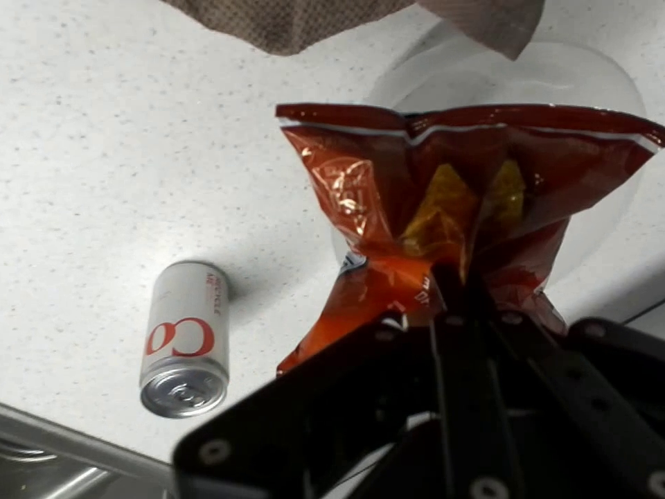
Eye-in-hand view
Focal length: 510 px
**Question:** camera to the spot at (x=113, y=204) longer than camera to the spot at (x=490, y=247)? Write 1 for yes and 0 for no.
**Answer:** 1

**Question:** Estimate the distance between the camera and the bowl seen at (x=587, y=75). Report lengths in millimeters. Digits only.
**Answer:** 335

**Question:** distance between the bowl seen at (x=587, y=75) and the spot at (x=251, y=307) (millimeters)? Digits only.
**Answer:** 312

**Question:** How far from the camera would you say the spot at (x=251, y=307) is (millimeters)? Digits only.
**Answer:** 440

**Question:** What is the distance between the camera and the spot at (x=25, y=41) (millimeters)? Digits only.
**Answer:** 285

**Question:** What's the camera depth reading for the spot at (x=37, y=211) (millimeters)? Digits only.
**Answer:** 352

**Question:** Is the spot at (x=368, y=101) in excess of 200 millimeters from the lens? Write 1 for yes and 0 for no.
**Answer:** 1

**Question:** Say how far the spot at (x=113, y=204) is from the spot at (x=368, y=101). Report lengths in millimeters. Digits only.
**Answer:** 187

